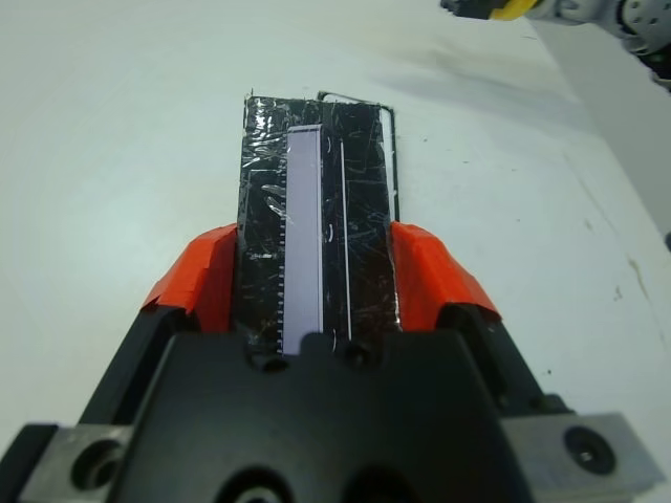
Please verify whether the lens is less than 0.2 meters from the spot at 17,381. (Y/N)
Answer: Y.
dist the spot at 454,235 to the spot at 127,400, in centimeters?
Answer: 16.9
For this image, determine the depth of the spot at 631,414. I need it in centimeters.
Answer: 13.3
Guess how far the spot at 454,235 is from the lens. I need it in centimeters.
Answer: 17.7
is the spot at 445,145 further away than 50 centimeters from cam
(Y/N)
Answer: N.
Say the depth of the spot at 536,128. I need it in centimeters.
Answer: 25.7
